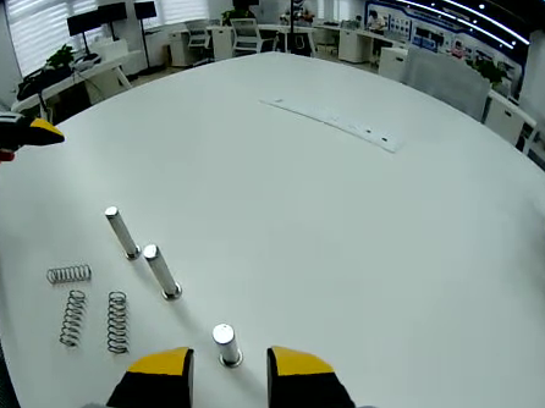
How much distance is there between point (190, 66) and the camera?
396.8 centimetres

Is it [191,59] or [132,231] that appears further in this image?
[191,59]

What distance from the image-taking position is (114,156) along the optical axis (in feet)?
1.18

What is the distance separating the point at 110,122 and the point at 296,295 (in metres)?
0.53

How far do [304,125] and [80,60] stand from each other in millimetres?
2303

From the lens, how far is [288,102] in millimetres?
520

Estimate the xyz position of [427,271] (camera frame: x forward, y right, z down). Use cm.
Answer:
(22.1, 15.9, 6.3)

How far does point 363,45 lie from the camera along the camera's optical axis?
4464 mm

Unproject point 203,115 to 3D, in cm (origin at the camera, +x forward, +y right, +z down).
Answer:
(46.4, -12.7, -17.3)

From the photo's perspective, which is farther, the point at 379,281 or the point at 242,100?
the point at 242,100

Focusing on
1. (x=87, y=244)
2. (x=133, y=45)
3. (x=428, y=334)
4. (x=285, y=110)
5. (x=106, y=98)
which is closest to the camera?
(x=428, y=334)

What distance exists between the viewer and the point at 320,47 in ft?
17.57

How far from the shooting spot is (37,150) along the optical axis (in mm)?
415

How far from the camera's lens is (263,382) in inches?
5.77

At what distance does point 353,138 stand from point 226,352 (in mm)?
379

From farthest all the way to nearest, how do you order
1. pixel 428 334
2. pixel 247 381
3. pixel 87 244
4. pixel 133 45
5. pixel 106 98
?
pixel 133 45 > pixel 106 98 > pixel 87 244 > pixel 428 334 > pixel 247 381

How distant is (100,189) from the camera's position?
29.5cm

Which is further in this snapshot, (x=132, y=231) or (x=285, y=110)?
(x=285, y=110)

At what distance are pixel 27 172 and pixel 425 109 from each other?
0.99 m

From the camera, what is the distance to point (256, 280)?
8.26 inches

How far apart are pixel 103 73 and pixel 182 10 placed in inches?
115.94

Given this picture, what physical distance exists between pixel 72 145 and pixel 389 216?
0.57 m

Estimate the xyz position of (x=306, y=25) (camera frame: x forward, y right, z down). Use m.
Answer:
(3.503, 0.679, -2.964)
